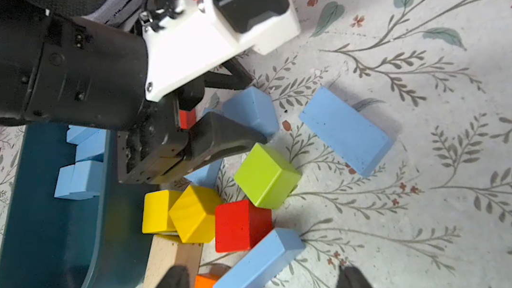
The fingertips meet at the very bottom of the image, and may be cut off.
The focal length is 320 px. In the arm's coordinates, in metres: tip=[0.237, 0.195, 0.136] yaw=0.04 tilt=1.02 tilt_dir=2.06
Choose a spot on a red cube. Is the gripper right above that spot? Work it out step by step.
Red cube: pixel (243, 222)
Spot straight below the gripper: (389, 271)
Error right in the picture ≈ -0.083 m
Error up in the picture ≈ 0.026 m
Picture right, in the arm's axes = (cos(yaw), sin(yaw)) = (cos(0.04), sin(0.04)) = (0.999, 0.040)
Picture up, in the arm's axes = (-sin(yaw), cos(yaw)) = (-0.040, 0.999)
Move = error right × picture right + error up × picture up = -0.083 × (0.999, 0.040) + 0.026 × (-0.040, 0.999) = (-0.084, 0.023) m
New position = tip + move = (0.237, 0.195) + (-0.084, 0.023) = (0.153, 0.218) m
Distance to move = √((-0.084)² + 0.023²) = 0.087 m
Lined up (within 0.02 m)? 0.087 ≥ 0.02, so no
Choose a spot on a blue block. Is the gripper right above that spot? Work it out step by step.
Blue block: pixel (335, 122)
Spot straight below the gripper: (389, 271)
Error right in the picture ≈ -0.018 m
Error up in the picture ≈ 0.085 m
Picture right, in the arm's axes = (cos(yaw), sin(yaw)) = (cos(0.04), sin(0.04)) = (0.999, 0.040)
Picture up, in the arm's axes = (-sin(yaw), cos(yaw)) = (-0.040, 0.999)
Move = error right × picture right + error up × picture up = -0.018 × (0.999, 0.040) + 0.085 × (-0.040, 0.999) = (-0.021, 0.084) m
New position = tip + move = (0.237, 0.195) + (-0.021, 0.084) = (0.216, 0.279) m
Distance to move = √((-0.021)² + 0.084²) = 0.087 m
Lined up (within 0.02 m)? 0.087 ≥ 0.02, so no
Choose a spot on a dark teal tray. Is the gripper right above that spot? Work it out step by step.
Dark teal tray: pixel (73, 256)
Spot straight below the gripper: (389, 271)
Error right in the picture ≈ -0.329 m
Error up in the picture ≈ 0.004 m
Picture right, in the arm's axes = (cos(yaw), sin(yaw)) = (cos(0.04), sin(0.04)) = (0.999, 0.040)
Picture up, in the arm's axes = (-sin(yaw), cos(yaw)) = (-0.040, 0.999)
Move = error right × picture right + error up × picture up = -0.329 × (0.999, 0.040) + 0.004 × (-0.040, 0.999) = (-0.329, -0.009) m
New position = tip + move = (0.237, 0.195) + (-0.329, -0.009) = (-0.092, 0.186) m
Distance to move = √((-0.329)² + (-0.009)²) = 0.329 m
Lined up (within 0.02 m)? 0.329 ≥ 0.02, so no
